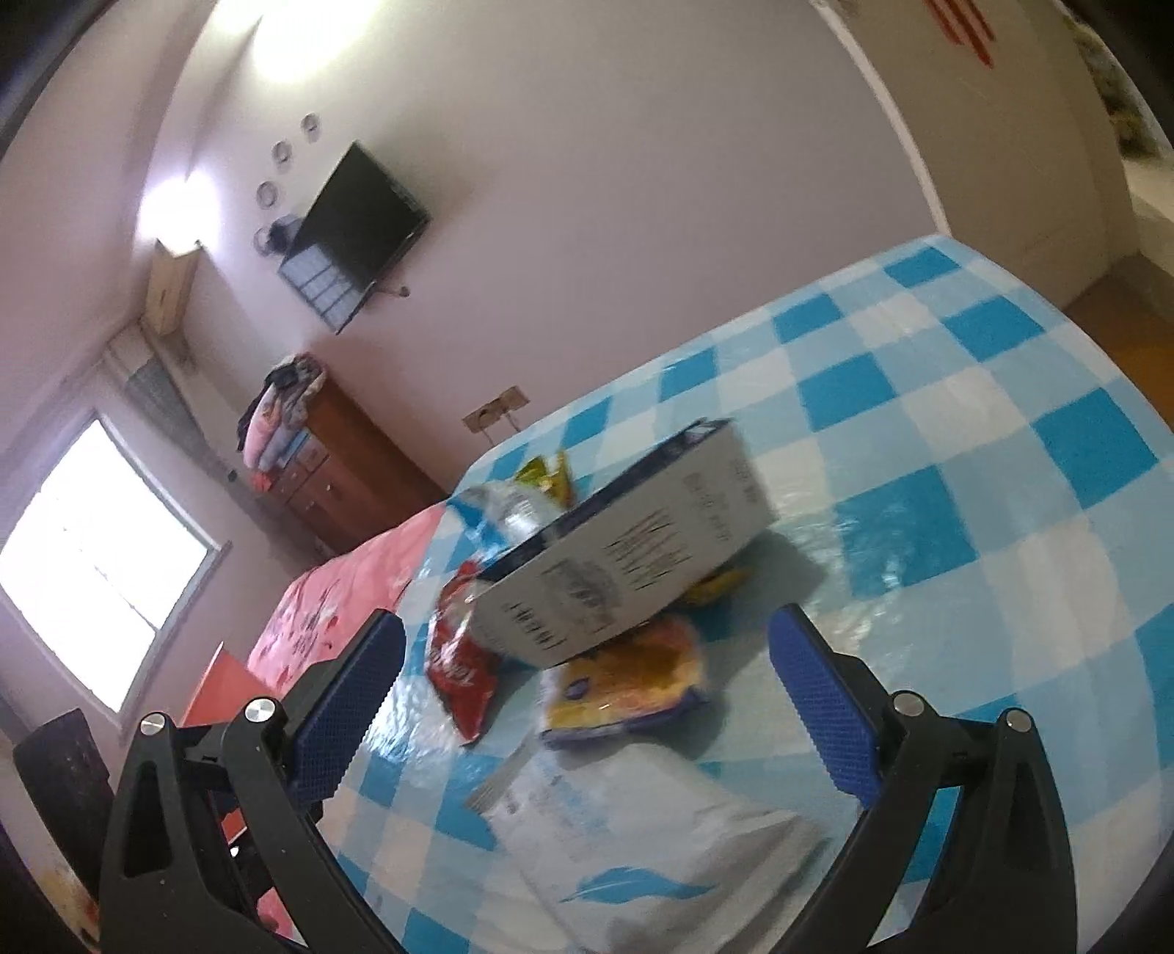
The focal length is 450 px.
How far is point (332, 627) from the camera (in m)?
0.846
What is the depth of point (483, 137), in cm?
104.3
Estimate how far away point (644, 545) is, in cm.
18.1
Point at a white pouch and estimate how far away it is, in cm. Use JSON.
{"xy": [646, 852], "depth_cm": 11.6}
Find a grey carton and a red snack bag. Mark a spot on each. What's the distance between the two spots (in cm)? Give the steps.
Grey carton: at (624, 580), depth ≈ 18.4 cm
Red snack bag: at (459, 676), depth ≈ 24.4 cm
Difference across the image ≈ 11.8 cm
Depth difference = 24.4 − 18.4 = 6.0 cm
Straight-line distance = √(difference across the image² + depth difference²) = √(11.8² + 6.0²) = 13.2 cm
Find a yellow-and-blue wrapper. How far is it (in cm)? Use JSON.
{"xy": [632, 683], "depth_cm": 17.6}
